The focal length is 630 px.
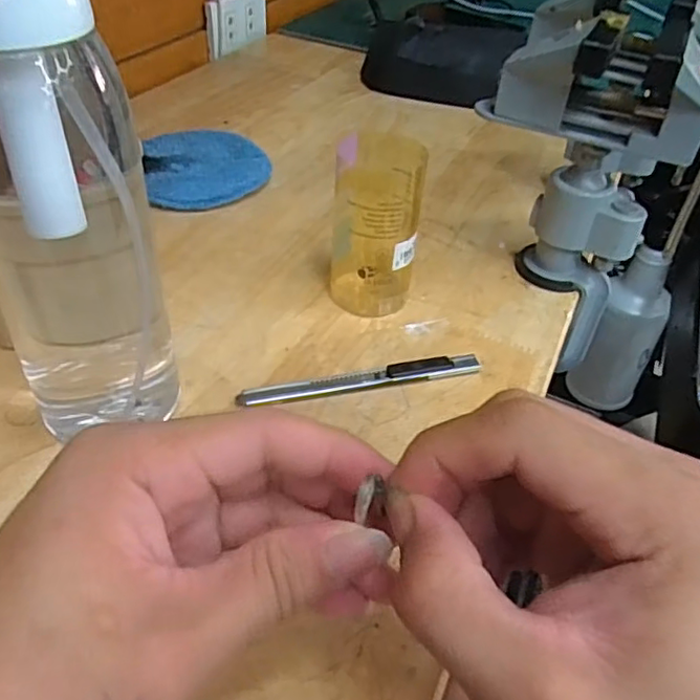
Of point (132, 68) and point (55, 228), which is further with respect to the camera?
point (132, 68)

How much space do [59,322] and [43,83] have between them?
9.3 cm

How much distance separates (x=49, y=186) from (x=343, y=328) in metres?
0.188

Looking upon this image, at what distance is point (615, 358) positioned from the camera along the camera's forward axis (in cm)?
77.6

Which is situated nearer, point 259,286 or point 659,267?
point 259,286

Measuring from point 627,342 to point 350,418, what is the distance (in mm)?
539

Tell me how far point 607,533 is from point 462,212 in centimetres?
38.4

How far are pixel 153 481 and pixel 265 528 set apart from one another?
0.050m

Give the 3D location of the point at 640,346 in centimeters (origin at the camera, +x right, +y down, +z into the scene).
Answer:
(34.7, -0.4, 75.1)

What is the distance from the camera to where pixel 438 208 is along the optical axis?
499 millimetres

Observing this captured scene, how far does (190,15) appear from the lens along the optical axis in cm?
70.1

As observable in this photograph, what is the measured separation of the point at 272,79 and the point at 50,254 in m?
0.491

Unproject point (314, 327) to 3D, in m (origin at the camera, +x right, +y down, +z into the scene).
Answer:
(-0.021, -0.014, 0.378)

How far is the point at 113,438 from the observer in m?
0.167

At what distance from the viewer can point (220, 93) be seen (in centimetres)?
62.6

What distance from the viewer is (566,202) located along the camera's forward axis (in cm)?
39.3

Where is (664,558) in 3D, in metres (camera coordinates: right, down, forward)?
(0.071, 0.047, 0.141)

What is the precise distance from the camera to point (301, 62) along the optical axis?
0.713 meters

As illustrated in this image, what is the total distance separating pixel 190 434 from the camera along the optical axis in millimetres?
173

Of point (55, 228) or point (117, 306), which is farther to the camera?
point (117, 306)

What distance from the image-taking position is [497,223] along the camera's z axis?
19.16 inches

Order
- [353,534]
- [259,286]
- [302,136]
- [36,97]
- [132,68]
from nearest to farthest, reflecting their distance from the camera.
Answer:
[353,534] < [36,97] < [259,286] < [302,136] < [132,68]

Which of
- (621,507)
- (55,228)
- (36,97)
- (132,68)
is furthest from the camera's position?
(132,68)
